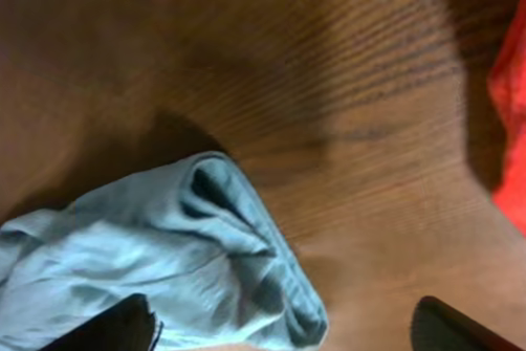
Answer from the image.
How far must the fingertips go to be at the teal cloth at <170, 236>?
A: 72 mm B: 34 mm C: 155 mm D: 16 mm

A

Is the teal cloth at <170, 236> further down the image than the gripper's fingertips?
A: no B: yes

A

